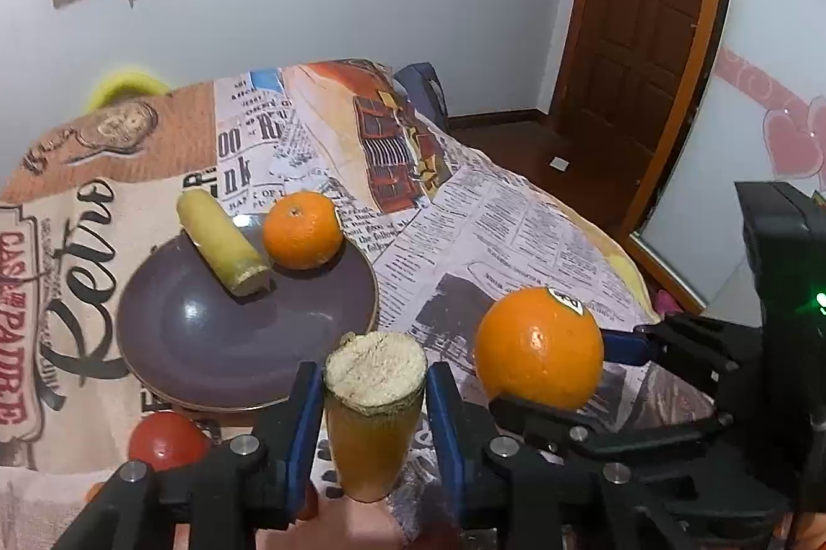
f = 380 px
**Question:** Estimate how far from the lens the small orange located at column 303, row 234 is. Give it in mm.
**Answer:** 273 millimetres

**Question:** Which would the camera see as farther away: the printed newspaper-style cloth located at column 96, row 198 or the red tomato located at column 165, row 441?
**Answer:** The printed newspaper-style cloth

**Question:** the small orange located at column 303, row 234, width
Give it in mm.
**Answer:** 59 millimetres

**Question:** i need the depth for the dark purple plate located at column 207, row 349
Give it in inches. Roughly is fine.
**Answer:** 9 inches

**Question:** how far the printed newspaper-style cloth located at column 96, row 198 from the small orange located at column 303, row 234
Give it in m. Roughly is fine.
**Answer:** 0.27 metres

